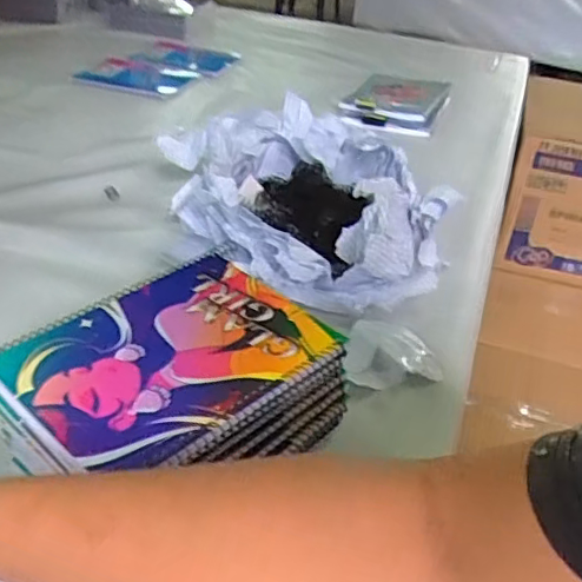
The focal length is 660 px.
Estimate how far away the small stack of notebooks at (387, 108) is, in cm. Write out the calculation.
Edge pixels: (344, 98), (442, 109)
Physical size: about 17.5 cm
Apparent size = sqrt((442 - 344)^2 + (109 - 98)^2) = 99 px
Depth = focal length * physical size / apparent size = 660 * 17.5 / 99 = 116.7 cm
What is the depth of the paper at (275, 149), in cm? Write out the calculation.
Edge pixels: (162, 135), (426, 292)
Physical size: about 33.5 cm
Apparent size = sqrt((426 - 162)^2 + (292 - 135)^2) = 307 px
Depth = focal length * physical size / apparent size = 660 * 33.5 / 307 = 72.0 cm
